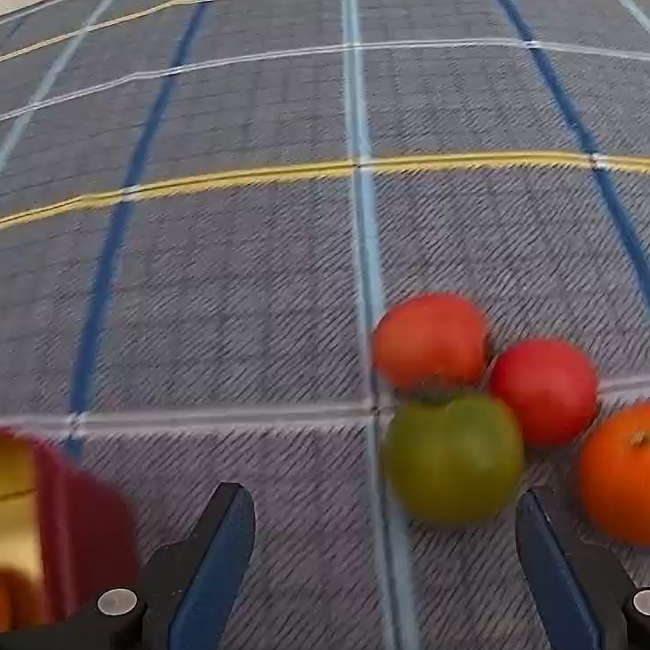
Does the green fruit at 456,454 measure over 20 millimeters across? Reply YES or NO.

YES

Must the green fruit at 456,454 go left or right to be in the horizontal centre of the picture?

left

